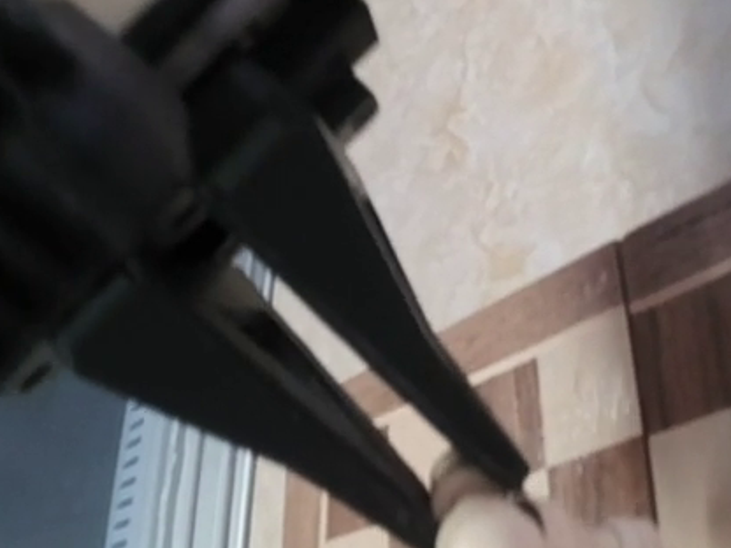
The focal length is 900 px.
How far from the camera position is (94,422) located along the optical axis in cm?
52.1

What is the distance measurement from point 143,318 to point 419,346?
0.05 meters

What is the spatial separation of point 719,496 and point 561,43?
0.618 ft

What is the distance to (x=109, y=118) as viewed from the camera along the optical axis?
0.07 m

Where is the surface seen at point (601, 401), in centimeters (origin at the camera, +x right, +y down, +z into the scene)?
(5.6, 3.1, 20.9)

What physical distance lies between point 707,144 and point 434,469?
0.14 m

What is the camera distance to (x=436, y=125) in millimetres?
356

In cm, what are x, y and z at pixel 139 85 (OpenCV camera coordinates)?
(-2.0, -1.7, 7.8)

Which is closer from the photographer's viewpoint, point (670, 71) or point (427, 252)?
point (670, 71)

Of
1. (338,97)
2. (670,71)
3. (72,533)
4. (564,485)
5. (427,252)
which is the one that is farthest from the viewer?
(72,533)

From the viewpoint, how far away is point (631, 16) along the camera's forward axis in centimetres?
28.8

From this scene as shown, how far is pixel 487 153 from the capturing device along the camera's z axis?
1.061 ft

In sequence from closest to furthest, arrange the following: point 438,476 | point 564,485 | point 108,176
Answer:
point 108,176 < point 438,476 < point 564,485

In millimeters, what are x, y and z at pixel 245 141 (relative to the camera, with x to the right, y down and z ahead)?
(-19, -21, 139)

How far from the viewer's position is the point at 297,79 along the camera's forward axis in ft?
0.54

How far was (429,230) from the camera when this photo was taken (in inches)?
13.14

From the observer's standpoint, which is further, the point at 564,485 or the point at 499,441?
the point at 564,485

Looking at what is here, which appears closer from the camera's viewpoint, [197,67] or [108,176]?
[108,176]

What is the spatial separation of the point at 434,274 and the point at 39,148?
0.857 feet

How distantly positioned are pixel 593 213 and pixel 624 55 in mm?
57

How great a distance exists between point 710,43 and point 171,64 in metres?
0.18

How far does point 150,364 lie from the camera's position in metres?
0.14

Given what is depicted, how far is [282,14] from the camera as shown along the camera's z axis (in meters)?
0.15
